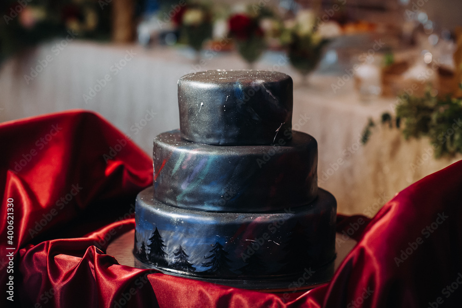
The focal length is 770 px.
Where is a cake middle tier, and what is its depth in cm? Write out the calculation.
Position in the image: (235, 174)
Opposite edges: (155, 172), (317, 175)
Size in the image = √((317 - 155)² + (175 - 172)²) = 162 px
Physical size ≈ 23.2 cm
Depth = focal length × physical size / size in the image = 770 × 23.2 / 162 = 110.3 cm
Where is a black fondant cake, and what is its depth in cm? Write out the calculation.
Position in the image: (237, 187)
Opposite edges: (219, 71), (252, 287)
Size in the image = √((252 - 219)² + (287 - 71)²) = 219 px
Physical size ≈ 31.3 cm
Depth = focal length × physical size / size in the image = 770 × 31.3 / 219 = 110.1 cm
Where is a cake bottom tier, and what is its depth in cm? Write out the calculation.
Position in the image: (239, 242)
Opposite edges: (135, 238), (334, 248)
Size in the image = √((334 - 135)² + (248 - 238)²) = 199 px
Physical size ≈ 28.6 cm
Depth = focal length × physical size / size in the image = 770 × 28.6 / 199 = 110.7 cm
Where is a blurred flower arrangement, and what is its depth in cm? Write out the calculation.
Position in the image: (303, 41)
Opposite edges: (300, 11), (305, 77)
Size in the image = √((305 - 300)² + (77 - 11)²) = 66 px
Physical size ≈ 19.0 cm
Depth = focal length × physical size / size in the image = 770 × 19.0 / 66 = 221.7 cm
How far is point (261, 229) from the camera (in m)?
1.09
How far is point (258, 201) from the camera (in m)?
1.10
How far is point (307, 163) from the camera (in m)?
1.13
